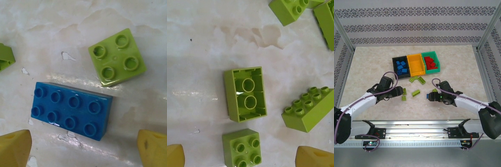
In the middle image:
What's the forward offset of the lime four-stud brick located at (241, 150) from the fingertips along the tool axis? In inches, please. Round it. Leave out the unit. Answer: 2
